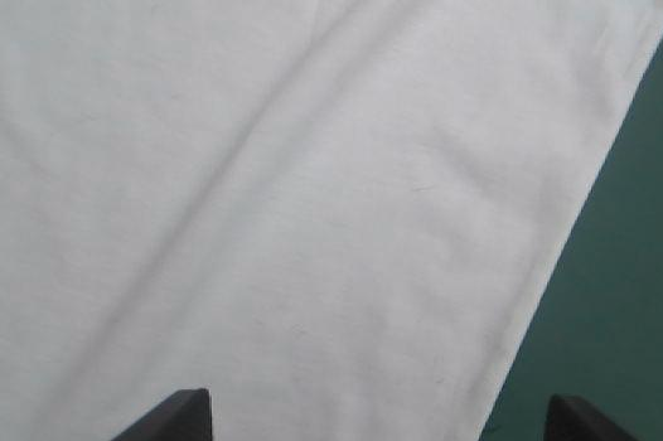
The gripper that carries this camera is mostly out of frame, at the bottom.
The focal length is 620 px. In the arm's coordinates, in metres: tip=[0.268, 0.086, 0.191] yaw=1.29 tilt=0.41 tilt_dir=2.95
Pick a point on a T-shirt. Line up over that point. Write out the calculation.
T-shirt: at (223, 189)
Where the gripper would land: (384, 375)
Gap right in the picture ≈ -0.061 m
Gap up in the picture ≈ 0.067 m
Picture right, in the arm's axes = (cos(yaw), sin(yaw)) = (cos(1.29), sin(1.29)) = (0.277, 0.961)
Picture up, in the arm's axes = (-sin(yaw), cos(yaw)) = (-0.961, 0.277)
Move = gap right * picture right + gap up * picture up = -0.061 * (0.277, 0.961) + 0.067 * (-0.961, 0.277) = (-0.081, -0.040) m
Target = tip + move = (0.268, 0.086) + (-0.081, -0.040) = (0.187, 0.046) m
Length of the move = sqrt((-0.081)^2 + (-0.040)^2) = 0.090 m
Lined up already (within 0.02 m)? 0.090 >= 0.02, so no
